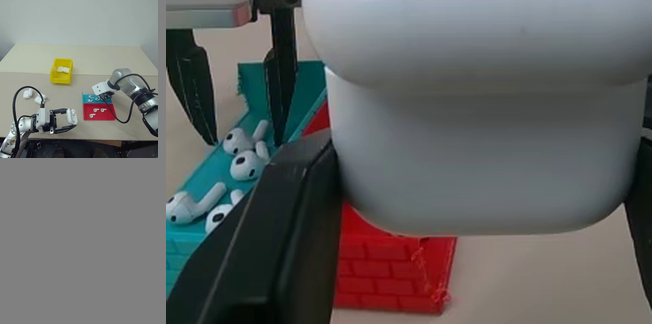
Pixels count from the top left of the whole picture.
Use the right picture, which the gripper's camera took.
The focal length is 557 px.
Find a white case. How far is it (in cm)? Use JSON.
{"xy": [491, 74], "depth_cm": 7.1}
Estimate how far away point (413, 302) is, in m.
0.195
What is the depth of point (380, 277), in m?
0.195
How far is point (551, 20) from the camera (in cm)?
6.7
